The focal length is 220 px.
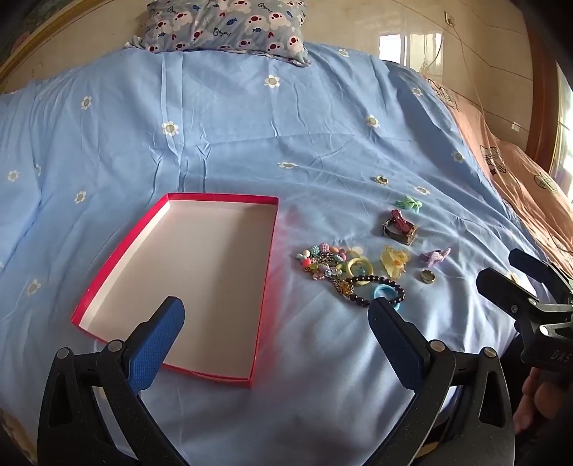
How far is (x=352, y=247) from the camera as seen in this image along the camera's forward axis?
0.991 ft

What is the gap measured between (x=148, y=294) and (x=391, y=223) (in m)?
0.381

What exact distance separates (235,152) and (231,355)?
19.12 inches

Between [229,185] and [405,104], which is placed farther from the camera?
[405,104]

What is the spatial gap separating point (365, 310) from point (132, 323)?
256 mm

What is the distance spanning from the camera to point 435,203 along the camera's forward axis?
0.388m

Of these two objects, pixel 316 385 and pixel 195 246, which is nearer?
pixel 316 385

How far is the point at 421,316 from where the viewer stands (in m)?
0.189

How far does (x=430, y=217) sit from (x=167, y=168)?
0.609 meters

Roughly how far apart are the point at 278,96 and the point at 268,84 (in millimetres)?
52

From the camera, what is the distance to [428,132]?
0.557m

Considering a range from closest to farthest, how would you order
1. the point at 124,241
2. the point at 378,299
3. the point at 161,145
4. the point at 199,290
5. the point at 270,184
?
the point at 378,299 < the point at 199,290 < the point at 124,241 < the point at 270,184 < the point at 161,145

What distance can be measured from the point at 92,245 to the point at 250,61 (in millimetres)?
632

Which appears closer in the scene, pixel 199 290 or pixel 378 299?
pixel 378 299

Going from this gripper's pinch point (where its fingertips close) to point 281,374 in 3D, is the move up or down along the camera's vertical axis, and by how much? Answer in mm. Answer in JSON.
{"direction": "down", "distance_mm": 84}

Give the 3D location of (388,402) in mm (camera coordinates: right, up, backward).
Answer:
(93, -137, -125)

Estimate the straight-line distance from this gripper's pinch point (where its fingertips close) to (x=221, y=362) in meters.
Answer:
0.105

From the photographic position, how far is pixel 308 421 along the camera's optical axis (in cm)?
12.5

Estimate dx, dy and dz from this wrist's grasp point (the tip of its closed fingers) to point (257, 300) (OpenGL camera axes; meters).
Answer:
(-0.020, -0.036, -0.101)

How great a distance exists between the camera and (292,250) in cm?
29.9

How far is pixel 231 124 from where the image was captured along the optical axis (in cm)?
53.9

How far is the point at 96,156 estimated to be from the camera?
1.463 ft

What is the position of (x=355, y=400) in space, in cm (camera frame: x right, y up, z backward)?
(6.4, -13.4, -13.4)

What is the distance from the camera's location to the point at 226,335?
197 mm

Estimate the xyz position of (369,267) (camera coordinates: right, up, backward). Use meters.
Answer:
(0.118, -0.041, -0.260)

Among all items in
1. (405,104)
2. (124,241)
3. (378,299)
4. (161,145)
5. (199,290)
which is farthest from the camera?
(405,104)

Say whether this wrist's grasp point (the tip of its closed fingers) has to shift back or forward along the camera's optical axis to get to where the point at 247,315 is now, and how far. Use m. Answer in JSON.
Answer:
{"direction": "forward", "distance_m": 0.086}
